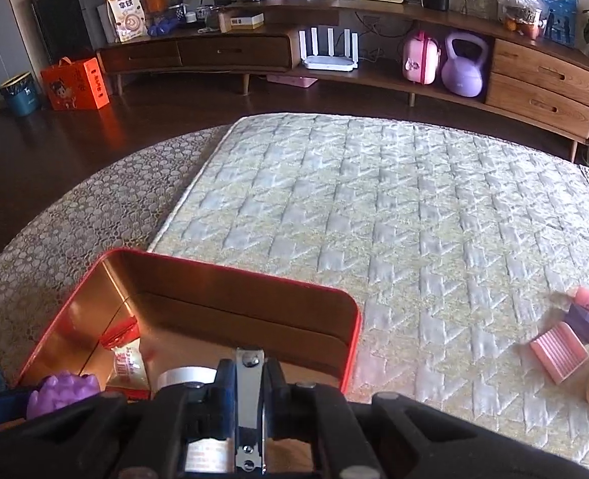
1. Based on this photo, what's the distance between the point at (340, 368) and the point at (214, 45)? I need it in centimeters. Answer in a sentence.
The straight-line distance between the point at (340, 368) and the point at (214, 45) is 170.3 centimeters.
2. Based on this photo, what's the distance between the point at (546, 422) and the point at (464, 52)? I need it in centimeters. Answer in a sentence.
The straight-line distance between the point at (546, 422) and the point at (464, 52) is 148.8 centimeters.
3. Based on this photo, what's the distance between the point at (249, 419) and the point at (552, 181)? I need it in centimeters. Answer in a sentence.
The straight-line distance between the point at (249, 419) and the point at (552, 181) is 48.1 centimeters.
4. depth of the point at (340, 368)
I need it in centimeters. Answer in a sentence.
Relative to the camera, the point at (340, 368) sits at a depth of 23.6 centimeters.
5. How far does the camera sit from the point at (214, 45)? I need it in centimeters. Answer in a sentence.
Seen from the camera, the point at (214, 45) lies at a depth of 156.7 centimeters.
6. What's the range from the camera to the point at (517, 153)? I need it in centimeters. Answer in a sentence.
In camera coordinates, the point at (517, 153) has a depth of 44.2 centimeters.
